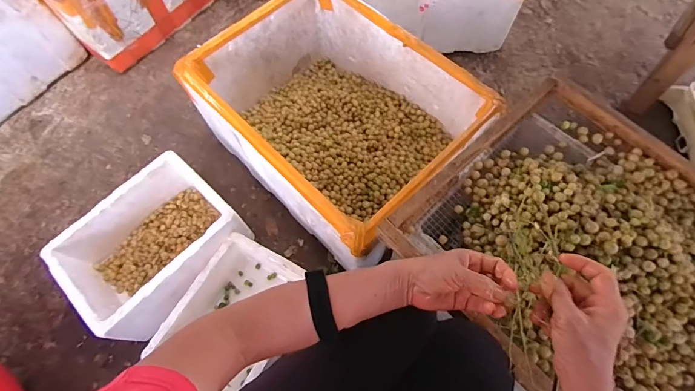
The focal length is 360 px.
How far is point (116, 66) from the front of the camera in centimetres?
108.0

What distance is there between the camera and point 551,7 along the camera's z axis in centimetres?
121.6

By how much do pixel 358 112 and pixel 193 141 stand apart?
0.478m

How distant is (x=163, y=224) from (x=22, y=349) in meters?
0.394

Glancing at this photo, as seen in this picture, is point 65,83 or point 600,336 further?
point 65,83

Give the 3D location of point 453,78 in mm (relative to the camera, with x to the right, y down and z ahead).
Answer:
(225, -248, 763)

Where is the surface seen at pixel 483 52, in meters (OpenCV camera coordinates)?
(0.426, -0.448, 1.127)

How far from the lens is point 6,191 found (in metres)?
0.952

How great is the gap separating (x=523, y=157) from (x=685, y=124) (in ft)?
2.225

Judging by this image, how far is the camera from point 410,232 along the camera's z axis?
578 millimetres

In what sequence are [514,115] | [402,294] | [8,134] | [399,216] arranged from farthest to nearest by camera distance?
[8,134] → [514,115] → [399,216] → [402,294]

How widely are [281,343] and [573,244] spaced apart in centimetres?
43.7

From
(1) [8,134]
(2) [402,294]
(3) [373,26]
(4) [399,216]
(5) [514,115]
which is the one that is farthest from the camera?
(1) [8,134]

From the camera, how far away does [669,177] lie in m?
0.598

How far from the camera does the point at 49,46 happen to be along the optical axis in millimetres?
1022

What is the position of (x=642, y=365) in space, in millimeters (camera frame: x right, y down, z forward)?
(405, 233, 494)

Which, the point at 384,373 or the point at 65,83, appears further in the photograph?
the point at 65,83

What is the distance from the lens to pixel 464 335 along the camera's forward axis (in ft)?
1.486

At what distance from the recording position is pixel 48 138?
3.300ft

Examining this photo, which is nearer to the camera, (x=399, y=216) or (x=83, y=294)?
(x=399, y=216)

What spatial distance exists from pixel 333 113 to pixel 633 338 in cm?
73.1

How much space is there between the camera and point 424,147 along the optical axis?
860 millimetres

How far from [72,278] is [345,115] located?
27.43 inches
